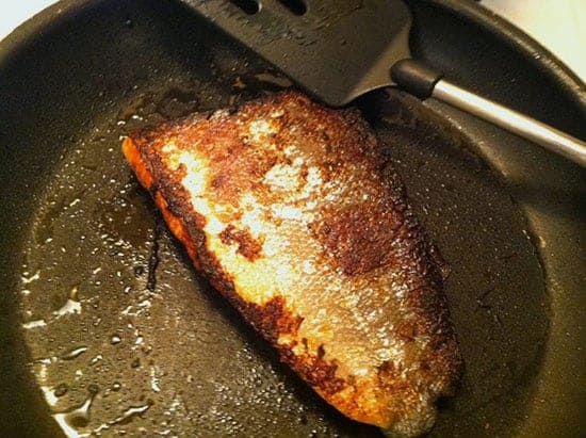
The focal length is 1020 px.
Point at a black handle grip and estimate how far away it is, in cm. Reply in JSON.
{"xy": [414, 78], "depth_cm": 49.5}
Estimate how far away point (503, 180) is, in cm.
53.4
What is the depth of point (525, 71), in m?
0.527
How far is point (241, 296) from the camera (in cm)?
46.2
